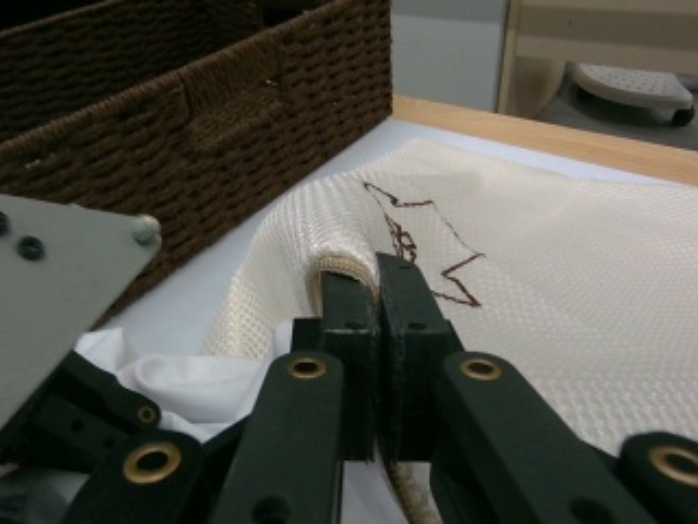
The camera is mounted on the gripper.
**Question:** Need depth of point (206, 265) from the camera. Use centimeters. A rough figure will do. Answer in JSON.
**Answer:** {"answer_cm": 32}

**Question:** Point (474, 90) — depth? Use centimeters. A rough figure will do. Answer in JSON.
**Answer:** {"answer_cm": 147}

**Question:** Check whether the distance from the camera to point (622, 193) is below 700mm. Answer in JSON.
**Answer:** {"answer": true}

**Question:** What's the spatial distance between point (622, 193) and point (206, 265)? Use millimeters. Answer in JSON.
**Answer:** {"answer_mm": 283}

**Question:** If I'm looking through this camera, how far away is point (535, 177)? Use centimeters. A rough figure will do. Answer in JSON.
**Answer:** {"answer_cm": 34}

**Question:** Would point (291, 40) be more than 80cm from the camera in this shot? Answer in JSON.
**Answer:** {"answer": false}

